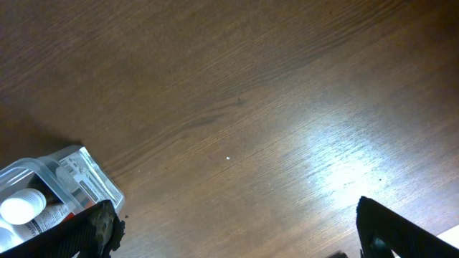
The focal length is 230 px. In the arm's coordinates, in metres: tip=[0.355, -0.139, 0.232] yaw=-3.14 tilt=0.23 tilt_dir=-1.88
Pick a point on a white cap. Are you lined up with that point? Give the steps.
White cap: at (24, 204)
Going straight down, the gripper lands at: (216, 117)
Gap right in the picture ~ -0.186 m
Gap up in the picture ~ -0.066 m
Picture right, in the arm's axes = (cos(yaw), sin(yaw)) = (cos(-3.14), sin(-3.14)) = (-1.000, -0.002)
Picture up, in the arm's axes = (-sin(yaw), cos(yaw)) = (0.002, -1.000)
Move = gap right * picture right + gap up * picture up = -0.186 * (-1.000, -0.002) + (-0.066) * (0.002, -1.000) = (0.186, 0.066) m
New position = tip + move = (0.355, -0.139) + (0.186, 0.066) = (0.541, -0.073) m
Length of the move = sqrt(0.186**2 + 0.066**2) = 0.197 m
Lined up (within 0.02 m)? 0.197 >= 0.02, so no
